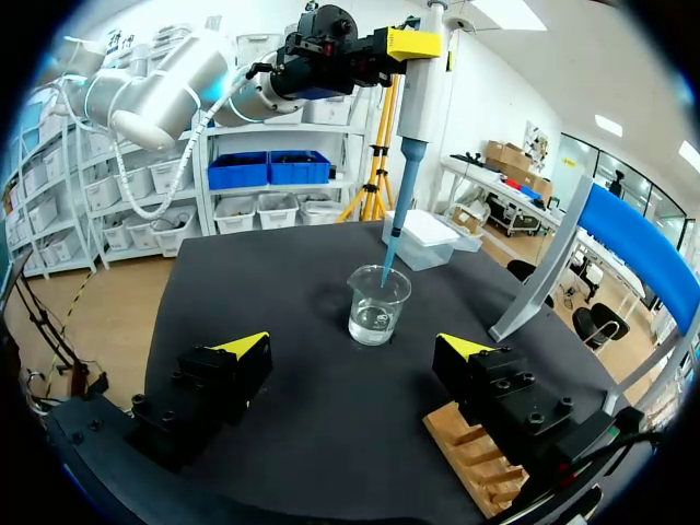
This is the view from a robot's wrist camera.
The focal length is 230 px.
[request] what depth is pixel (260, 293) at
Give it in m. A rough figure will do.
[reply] Approximately 0.32 m.
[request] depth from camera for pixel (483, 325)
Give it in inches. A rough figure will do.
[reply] It's about 12 in away.
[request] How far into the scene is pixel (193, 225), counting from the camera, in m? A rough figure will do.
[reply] Maybe 1.39 m.
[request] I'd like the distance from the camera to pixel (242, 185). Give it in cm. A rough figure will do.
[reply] 134 cm.
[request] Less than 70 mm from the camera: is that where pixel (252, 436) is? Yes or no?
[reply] no
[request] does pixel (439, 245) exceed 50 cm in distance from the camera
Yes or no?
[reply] no
